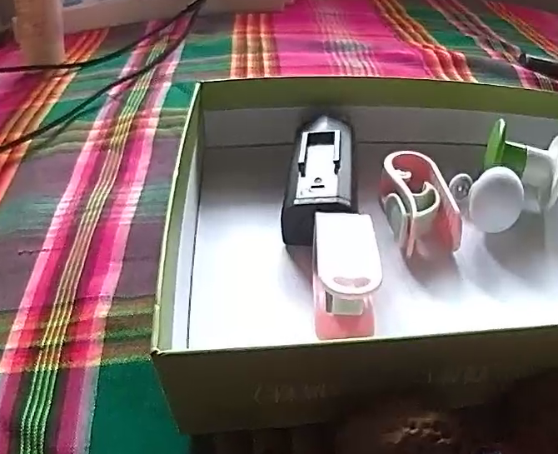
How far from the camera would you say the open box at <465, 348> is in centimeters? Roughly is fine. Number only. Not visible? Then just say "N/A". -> 11
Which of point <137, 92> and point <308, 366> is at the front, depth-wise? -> point <308, 366>
